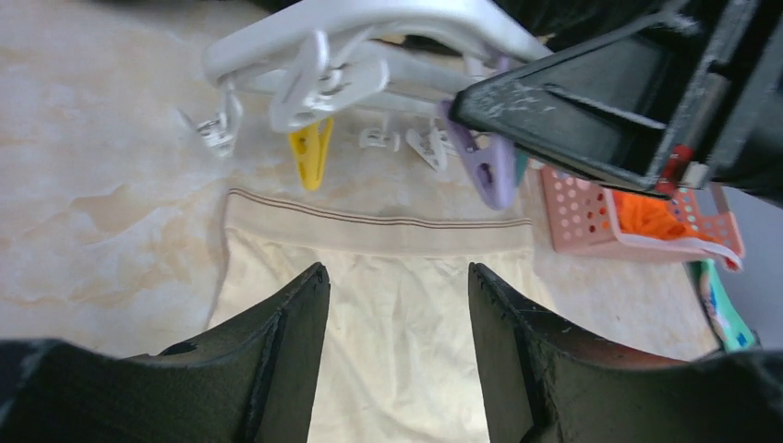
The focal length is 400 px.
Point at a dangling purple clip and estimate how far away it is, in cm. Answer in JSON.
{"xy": [490, 161], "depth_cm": 17.0}
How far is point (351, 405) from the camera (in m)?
0.284
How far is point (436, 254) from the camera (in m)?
0.360
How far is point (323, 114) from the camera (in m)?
0.143
